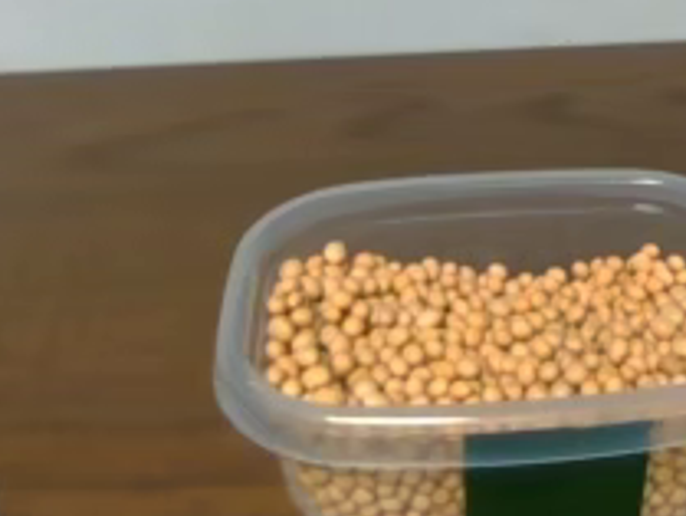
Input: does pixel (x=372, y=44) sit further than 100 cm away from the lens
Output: No
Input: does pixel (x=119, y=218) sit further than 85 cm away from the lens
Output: No
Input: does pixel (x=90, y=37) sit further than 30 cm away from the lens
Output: Yes
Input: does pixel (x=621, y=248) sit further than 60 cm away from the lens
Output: No
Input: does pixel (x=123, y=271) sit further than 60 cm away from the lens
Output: No
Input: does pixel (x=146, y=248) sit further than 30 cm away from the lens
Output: Yes
